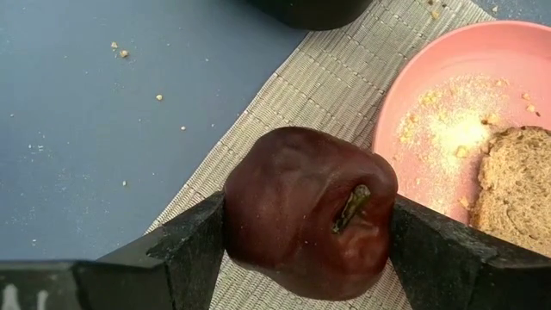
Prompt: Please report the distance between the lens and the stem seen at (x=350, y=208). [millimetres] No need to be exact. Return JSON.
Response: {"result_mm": 82}

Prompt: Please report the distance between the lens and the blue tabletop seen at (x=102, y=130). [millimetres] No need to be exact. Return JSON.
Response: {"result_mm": 144}

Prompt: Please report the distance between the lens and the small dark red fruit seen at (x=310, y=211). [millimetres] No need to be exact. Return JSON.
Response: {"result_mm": 79}

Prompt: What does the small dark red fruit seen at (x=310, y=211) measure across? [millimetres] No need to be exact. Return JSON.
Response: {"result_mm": 55}

